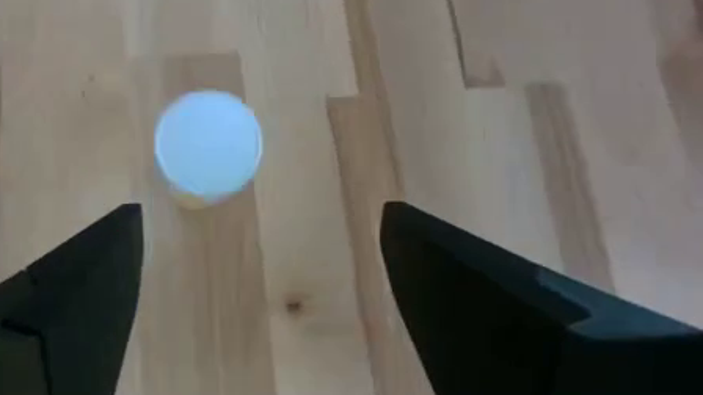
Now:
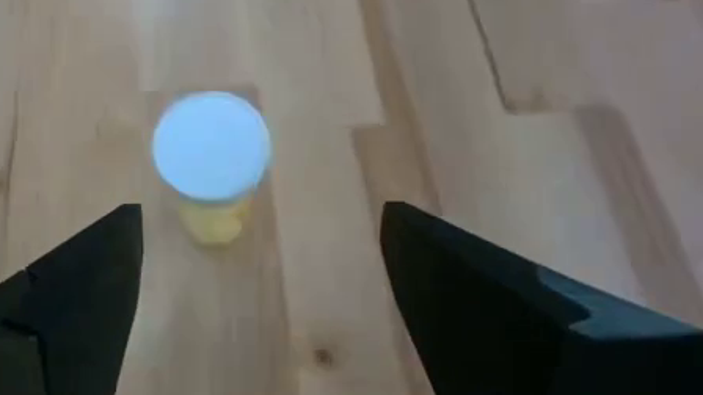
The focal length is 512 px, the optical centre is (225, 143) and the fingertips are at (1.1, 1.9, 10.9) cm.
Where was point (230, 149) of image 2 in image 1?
[228, 149]
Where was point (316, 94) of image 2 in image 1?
[295, 64]
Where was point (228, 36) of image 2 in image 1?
out of view
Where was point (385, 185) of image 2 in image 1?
[354, 155]
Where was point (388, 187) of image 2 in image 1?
[357, 157]
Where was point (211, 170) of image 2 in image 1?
[210, 168]
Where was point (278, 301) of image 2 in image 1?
[255, 258]
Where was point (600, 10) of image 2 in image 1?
out of view
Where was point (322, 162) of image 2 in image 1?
[298, 131]
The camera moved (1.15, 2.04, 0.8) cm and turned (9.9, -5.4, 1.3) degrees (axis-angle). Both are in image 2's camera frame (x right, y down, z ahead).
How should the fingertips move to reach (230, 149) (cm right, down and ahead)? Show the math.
Same point in image 1: (228, 149)
Lens distortion: small
Corrected for the turn = (228, 149) rotated by (-9.9, 5.4, -1.3) degrees = (278, 238)
Shift in y = 238 - 149 = 89 px
Pixels from centre = 238 - 143 = 95 px
Depth = (focal length * move down - pixels from centre * move ahead) / shift = (512 * 2.04 - 95 * 0.8) / 89 = (1044.48 - 76) / 89 = 968.48 / 89 = 10.9 cm
Right of the camera = (x - centre x) * depth / focal length = (230 - 225) * 10.9 / 512 = 0.1 cm
Down from the camera = (y - centre y) * depth / focal length = (149 - 143) * 10.9 / 512 = 0.1 cm
From the fingertips = (right, down, depth) - fingertips = (0.1, 0.1, 10.9) - (1.1, 1.9, 10.9) = (-1.0, -1.8, 0.0) cm
If I closed now, would that point be between the fingertips? maybe
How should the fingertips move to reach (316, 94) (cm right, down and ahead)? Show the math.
Same point in image 1: (295, 64)
Lens distortion: small
Corrected for the turn = (295, 64) rotated by (-9.9, 5.4, -1.3) degrees = (343, 150)
Shift in y = 150 - 94 = 56 px
Pixels from centre = 150 - 143 = 7 px
Depth = (focal length * move down - pixels from centre * move ahead) / shift = (512 * 2.04 - 7 * 0.8) / 56 = (1044.48 - 5.6) / 56 = 1038.88 / 56 = 18.6 cm
Right of the camera = (x - centre x) * depth / focal length = (316 - 225) * 18.6 / 512 = 3.3 cm
Down from the camera = (y - centre y) * depth / focal length = (94 - 143) * 18.6 / 512 = -1.8 cm
From the fingertips = (right, down, depth) - fingertips = (3.3, -1.8, 18.6) - (1.1, 1.9, 10.9) = (2.2, -3.7, 7.7) cm
If I closed now, would that point be between the fingertips? no
